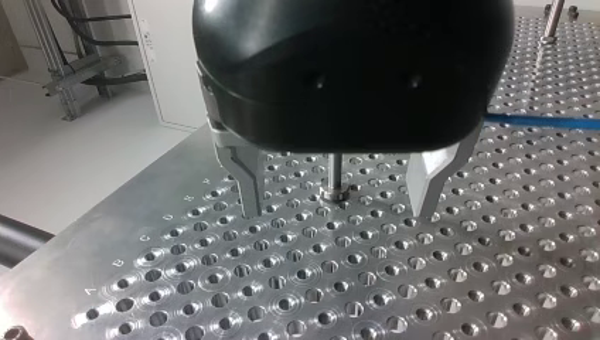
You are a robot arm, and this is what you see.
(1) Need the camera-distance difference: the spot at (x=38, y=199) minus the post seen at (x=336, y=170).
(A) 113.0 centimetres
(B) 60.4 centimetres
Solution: A
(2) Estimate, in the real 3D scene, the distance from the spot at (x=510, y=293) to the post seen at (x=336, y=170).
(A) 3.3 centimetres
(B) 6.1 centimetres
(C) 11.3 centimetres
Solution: C
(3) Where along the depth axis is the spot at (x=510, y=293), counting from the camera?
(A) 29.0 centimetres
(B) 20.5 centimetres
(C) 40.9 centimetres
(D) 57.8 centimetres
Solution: B
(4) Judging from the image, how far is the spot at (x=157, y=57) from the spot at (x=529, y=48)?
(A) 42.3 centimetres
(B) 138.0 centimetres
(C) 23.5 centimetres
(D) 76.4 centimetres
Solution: B
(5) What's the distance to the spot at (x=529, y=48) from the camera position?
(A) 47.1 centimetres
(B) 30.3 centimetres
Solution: A
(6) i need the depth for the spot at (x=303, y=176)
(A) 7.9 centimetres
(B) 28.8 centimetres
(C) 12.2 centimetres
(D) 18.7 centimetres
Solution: B
